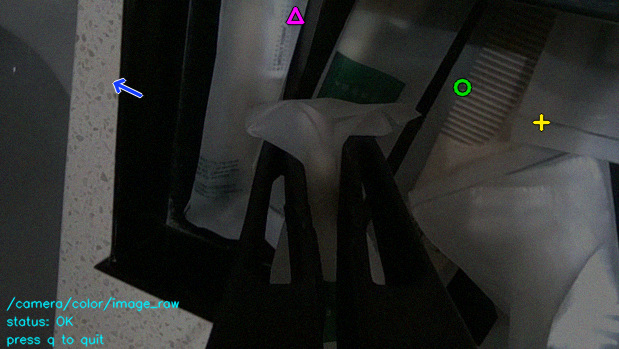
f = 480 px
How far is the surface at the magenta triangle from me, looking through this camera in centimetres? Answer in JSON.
{"estimate_cm": 17.1}
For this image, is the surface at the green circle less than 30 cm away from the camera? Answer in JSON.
{"estimate": true}
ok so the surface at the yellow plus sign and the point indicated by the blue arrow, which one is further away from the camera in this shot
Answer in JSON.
{"estimate": "point indicated by the blue arrow"}
